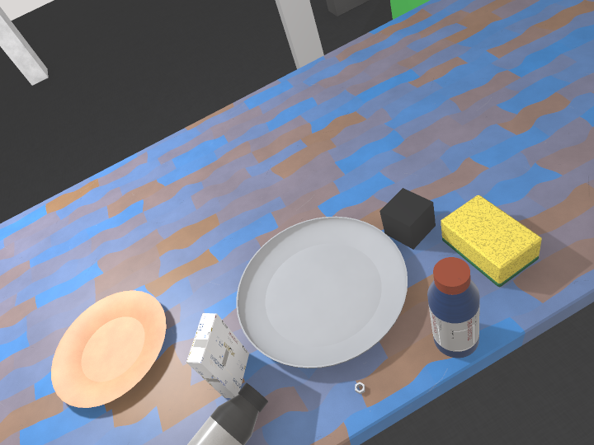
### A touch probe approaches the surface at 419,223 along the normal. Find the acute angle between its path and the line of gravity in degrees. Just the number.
89

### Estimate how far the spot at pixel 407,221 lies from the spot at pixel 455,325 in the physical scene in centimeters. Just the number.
15.5

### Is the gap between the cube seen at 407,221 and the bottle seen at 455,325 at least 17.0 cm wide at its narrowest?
Nope.

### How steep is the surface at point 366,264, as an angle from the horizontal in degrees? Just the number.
0

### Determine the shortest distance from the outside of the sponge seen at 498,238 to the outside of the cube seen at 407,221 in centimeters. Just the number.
1.9

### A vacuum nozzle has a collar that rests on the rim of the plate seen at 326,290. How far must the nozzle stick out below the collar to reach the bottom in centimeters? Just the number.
1.7

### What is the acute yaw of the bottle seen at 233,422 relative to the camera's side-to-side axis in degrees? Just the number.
50

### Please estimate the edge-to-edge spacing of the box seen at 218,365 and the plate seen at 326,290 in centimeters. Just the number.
0.8

